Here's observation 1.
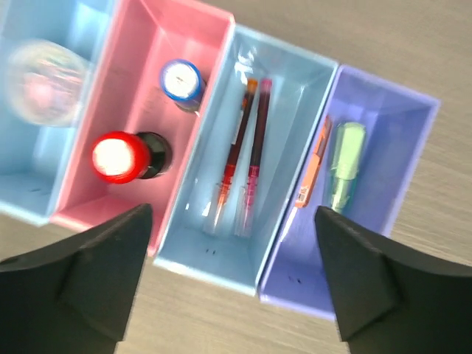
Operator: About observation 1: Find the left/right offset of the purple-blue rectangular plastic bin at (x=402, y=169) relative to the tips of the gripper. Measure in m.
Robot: 0.121 m right, approximately.
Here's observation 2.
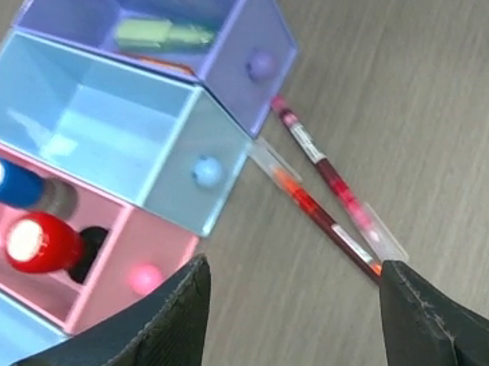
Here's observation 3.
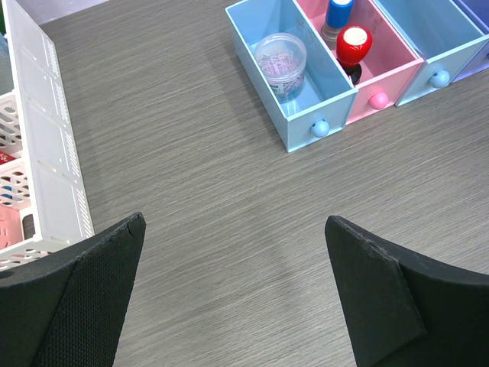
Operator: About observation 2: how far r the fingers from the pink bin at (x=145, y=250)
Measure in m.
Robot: 0.175 m, roughly.
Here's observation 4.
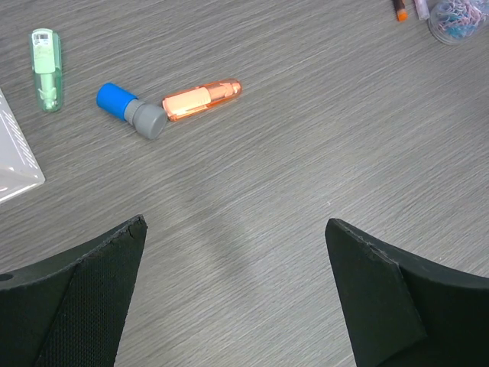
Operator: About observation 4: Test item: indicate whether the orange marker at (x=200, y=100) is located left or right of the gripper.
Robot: From what I can see, left.
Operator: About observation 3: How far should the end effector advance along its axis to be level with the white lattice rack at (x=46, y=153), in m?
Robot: Looks like 0.140 m.
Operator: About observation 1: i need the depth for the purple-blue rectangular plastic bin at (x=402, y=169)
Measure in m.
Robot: The depth is 0.206 m.
